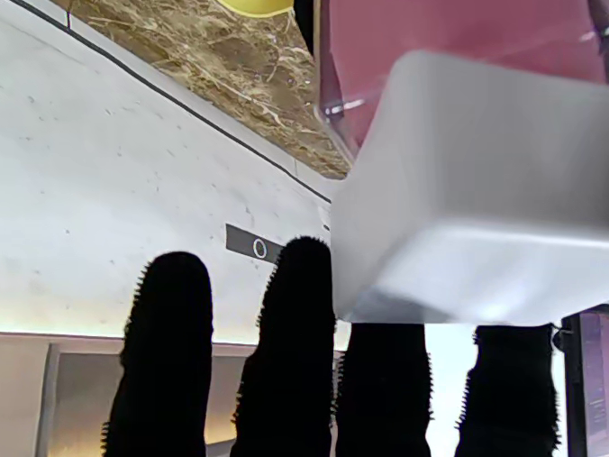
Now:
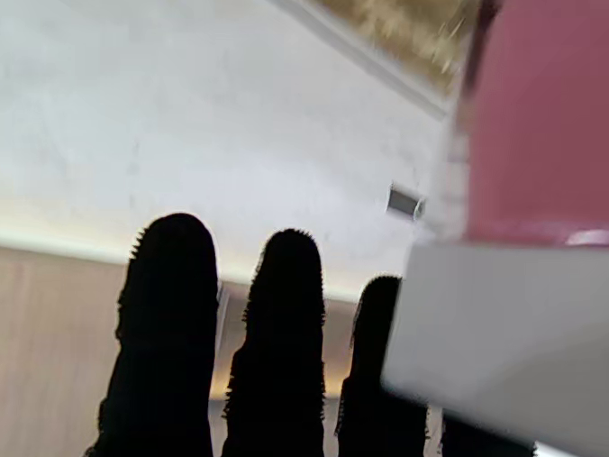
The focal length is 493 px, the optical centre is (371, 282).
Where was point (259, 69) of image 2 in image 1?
[70, 113]
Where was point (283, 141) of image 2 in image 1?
[106, 185]
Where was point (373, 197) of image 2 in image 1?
[211, 238]
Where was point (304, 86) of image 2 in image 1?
[123, 130]
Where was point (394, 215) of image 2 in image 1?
[234, 251]
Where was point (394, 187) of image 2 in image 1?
[230, 226]
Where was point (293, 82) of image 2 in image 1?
[110, 126]
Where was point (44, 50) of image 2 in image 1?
out of view
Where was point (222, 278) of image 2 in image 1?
[51, 336]
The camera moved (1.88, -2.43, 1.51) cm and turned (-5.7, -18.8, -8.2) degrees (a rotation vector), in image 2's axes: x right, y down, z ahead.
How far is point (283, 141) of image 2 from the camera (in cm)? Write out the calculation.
Same point in image 1: (106, 185)
Lens distortion: small
With the camera's turn undone = (106, 185) rotated by (5.7, 18.8, 8.2) degrees = (302, 122)
Shift in x = 302 − 283 = 19 px
Pixels from centre = 302 − 371 = -69 px
Depth = (focal length × move right − pixels from centre × move ahead) ÷ shift = (493 × 1.88 − (-69) × 1.51) ÷ 19 = (926.84 − (-104.19)) ÷ 19 = 1031.03 ÷ 19 = 54.3 cm
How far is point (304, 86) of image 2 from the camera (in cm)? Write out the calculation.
Same point in image 1: (123, 130)
Lens distortion: small
With the camera's turn undone = (123, 130) rotated by (5.7, 18.8, 8.2) degrees = (322, 70)
Shift in x = 322 − 304 = 18 px
Pixels from centre = 322 − 371 = -49 px
Depth = (focal length × move right − pixels from centre × move ahead) ÷ shift = (493 × 1.88 − (-49) × 1.51) ÷ 18 = (926.84 − (-73.99)) ÷ 18 = 1000.83 ÷ 18 = 55.6 cm
